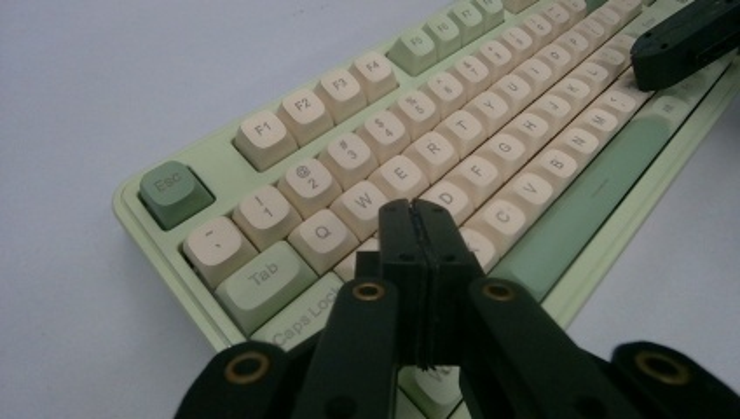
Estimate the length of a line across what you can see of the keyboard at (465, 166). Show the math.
True size ≈ 24.5 cm
Opposite edges: (116, 195), (695, 148)
Size in pixels = sqrt((695 - 116)^2 + (195 - 148)^2) = 581 px
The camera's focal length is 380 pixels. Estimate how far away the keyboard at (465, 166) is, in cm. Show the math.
Depth = focal length * true size / size in pixels = 380 * 24.5 / 581 = 16.0 cm
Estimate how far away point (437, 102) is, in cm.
16.4
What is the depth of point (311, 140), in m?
0.153
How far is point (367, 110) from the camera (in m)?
0.163
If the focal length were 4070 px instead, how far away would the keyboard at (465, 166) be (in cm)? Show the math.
Depth = focal length * true size / size in pixels = 4070 * 24.5 / 581 = 171.6 cm
